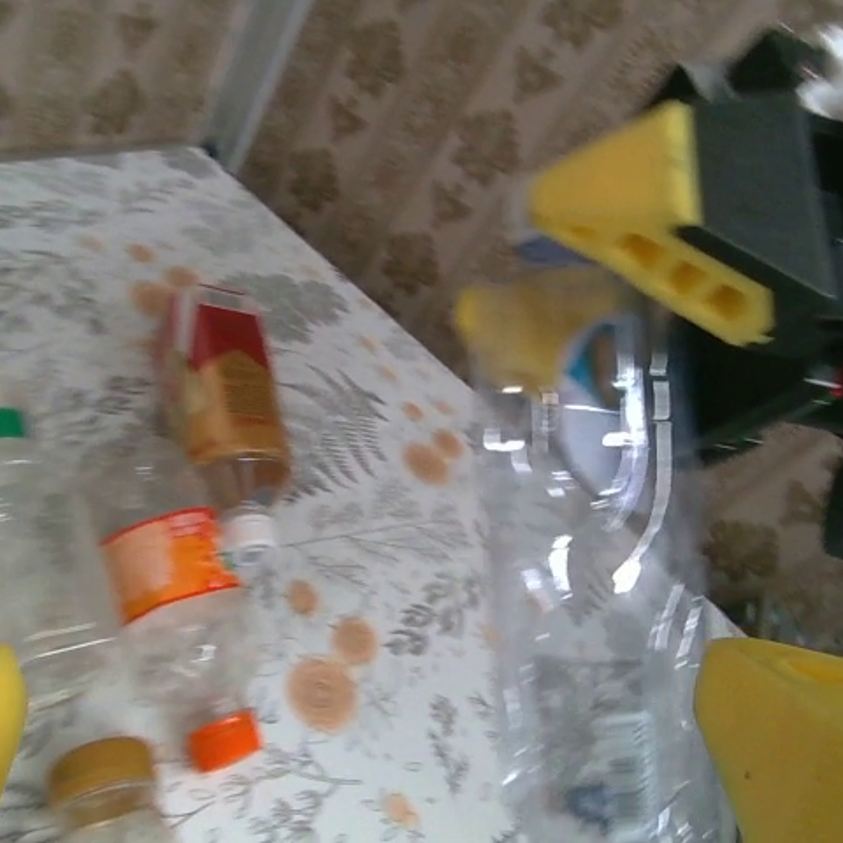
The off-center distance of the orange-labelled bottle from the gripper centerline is 87 mm to the left.
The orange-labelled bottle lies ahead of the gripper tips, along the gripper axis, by 179 mm.
